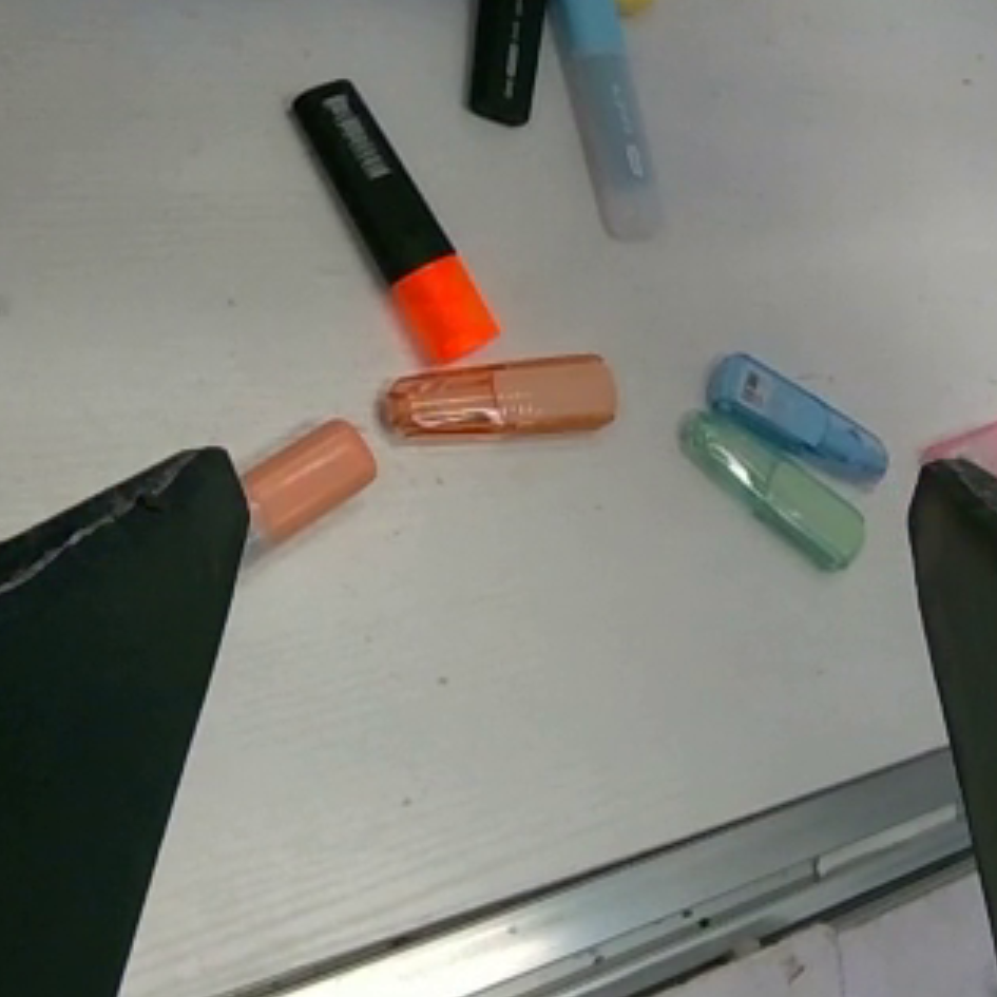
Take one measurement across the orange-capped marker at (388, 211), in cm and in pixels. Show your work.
Actual size ~ 10.5 cm
Opposite edges: (319, 85), (468, 354)
Size in the image = sqrt((468 - 319)**2 + (354 - 85)**2) = 308 px
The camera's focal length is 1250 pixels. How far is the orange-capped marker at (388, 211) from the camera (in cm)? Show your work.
Depth = focal length * actual size / size in the image = 1250 * 10.5 / 308 = 42.6 cm
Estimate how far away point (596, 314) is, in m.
0.471
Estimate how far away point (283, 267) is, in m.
0.413
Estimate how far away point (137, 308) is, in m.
0.384
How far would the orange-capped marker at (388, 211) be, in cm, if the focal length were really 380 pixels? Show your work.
Depth = focal length * actual size / size in the image = 380 * 10.5 / 308 = 13.0 cm
